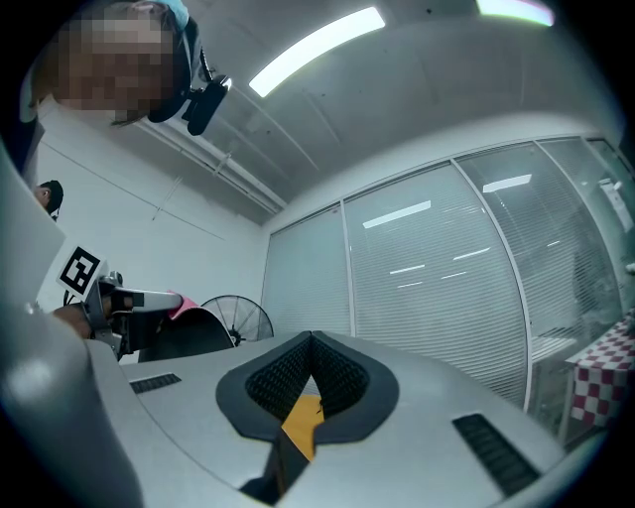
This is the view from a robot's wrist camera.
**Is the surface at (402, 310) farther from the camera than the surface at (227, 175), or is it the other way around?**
surface at (227, 175)

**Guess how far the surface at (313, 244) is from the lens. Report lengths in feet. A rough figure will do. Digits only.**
5

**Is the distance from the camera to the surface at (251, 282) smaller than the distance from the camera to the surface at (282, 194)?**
Yes.

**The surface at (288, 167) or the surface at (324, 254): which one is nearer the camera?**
surface at (324, 254)

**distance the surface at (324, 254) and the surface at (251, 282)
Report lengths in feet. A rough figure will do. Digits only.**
3

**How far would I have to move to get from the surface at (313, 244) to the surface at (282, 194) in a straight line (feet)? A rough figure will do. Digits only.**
4

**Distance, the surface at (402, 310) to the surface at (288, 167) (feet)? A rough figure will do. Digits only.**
8

